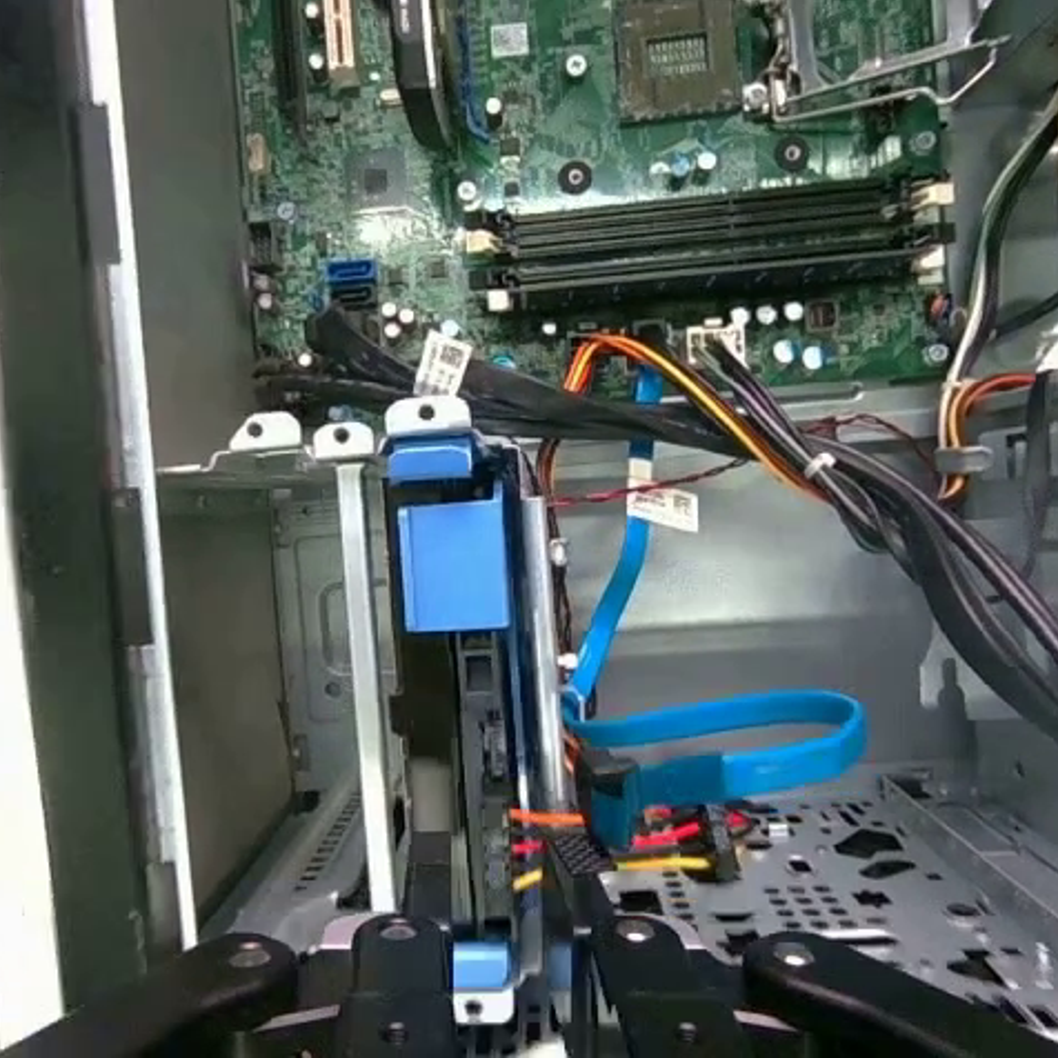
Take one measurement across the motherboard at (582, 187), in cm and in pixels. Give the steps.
True span ≈ 24.1 cm
Opposite edges: (245, 187), (950, 187)
Span in pixels = 950 − 245 = 705 px
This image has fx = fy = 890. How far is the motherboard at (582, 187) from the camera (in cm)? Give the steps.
Distance from the camera = focal length × true span / span in pixels = 890 × 24.1 / 705 = 30.4 cm
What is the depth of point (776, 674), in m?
0.330
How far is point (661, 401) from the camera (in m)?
0.279
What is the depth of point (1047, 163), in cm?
30.0
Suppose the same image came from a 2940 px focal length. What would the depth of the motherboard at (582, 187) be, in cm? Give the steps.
Distance from the camera = focal length × true span / span in pixels = 2940 × 24.1 / 705 = 100.5 cm
